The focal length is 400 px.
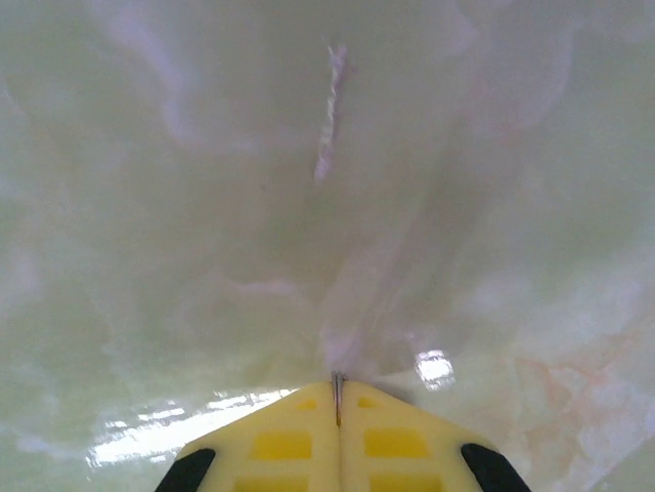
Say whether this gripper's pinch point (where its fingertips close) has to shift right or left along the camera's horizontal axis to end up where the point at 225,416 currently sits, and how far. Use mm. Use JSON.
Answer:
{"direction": "left", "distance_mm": 29}

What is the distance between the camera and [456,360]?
0.104 m

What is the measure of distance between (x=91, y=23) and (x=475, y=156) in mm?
85

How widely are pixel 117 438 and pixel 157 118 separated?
8.0 cm

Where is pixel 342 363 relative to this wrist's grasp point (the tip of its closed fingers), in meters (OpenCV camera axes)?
(0.001, -0.007, 0.008)

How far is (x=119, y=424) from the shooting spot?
3.91 inches

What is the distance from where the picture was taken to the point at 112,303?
92 mm

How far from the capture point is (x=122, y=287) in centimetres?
9.1

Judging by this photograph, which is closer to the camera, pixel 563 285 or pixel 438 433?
pixel 438 433

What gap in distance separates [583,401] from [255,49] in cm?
12.4

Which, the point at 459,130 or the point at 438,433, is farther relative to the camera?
the point at 459,130

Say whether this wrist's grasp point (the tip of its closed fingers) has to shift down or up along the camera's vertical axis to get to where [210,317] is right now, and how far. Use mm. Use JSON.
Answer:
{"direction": "up", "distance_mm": 20}

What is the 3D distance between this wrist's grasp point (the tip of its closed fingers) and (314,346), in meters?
0.014

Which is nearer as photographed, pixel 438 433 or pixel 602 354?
pixel 438 433

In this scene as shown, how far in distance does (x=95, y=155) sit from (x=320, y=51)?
52 mm

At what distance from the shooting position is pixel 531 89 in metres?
0.089

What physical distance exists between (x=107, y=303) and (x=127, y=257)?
0.012 meters

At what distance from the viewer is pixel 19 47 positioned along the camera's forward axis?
3.06 inches

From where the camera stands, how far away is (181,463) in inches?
2.38

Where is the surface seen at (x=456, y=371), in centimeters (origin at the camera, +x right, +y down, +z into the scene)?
(3.3, 3.3, 10.4)

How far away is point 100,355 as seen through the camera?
0.310ft

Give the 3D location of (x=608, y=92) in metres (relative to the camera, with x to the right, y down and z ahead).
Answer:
(0.064, -0.035, 0.090)

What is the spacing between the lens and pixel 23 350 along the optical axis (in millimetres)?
93

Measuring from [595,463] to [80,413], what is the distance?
14.3 centimetres

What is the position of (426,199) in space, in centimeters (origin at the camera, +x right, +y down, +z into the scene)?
(2.2, -1.1, 9.2)
